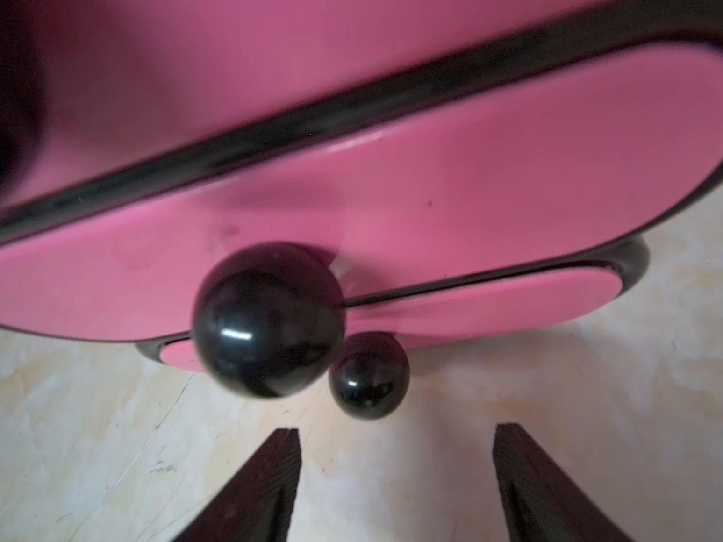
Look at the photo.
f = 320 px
jaw tip to the knob at pixel (269, 314) distance: 6.1 cm
